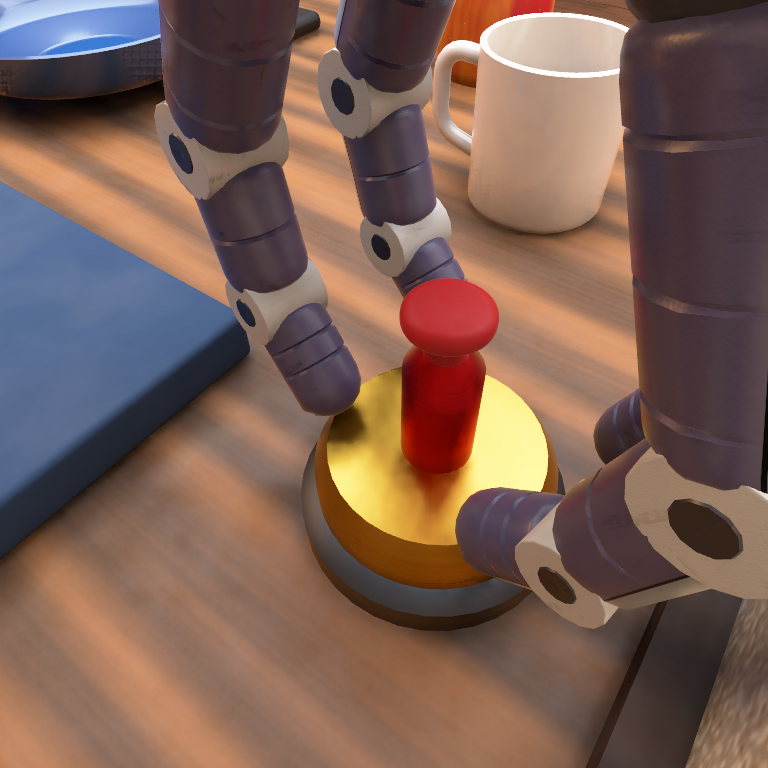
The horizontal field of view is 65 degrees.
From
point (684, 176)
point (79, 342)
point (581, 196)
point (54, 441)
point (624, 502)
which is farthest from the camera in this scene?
point (581, 196)

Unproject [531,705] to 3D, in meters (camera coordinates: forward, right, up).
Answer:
(0.198, 0.049, -0.106)

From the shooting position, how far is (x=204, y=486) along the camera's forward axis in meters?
0.254

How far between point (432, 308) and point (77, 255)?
23.4cm

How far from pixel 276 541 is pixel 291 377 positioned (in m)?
0.071

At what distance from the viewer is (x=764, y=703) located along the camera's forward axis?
0.140 metres

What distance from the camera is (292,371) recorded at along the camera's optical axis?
206mm

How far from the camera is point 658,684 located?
0.600 feet

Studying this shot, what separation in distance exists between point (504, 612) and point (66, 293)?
0.818ft

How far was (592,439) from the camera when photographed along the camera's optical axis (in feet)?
0.879

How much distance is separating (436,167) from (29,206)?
10.21 inches

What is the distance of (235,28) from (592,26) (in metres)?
0.298

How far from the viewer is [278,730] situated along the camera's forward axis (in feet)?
0.635

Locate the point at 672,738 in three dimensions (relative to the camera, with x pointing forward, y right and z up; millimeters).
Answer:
(174, 84, -103)

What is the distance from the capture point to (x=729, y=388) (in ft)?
0.253

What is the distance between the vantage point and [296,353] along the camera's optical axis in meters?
0.203

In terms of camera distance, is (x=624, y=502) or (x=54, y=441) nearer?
(x=624, y=502)

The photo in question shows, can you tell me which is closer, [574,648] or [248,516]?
[574,648]

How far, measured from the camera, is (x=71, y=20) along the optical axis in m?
0.583

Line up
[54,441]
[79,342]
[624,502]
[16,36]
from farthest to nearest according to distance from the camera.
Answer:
[16,36] > [79,342] > [54,441] > [624,502]

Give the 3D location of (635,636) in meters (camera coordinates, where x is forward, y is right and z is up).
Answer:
(0.212, 0.089, -0.089)

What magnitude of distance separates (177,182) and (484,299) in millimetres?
322

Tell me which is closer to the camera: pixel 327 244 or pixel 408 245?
pixel 408 245
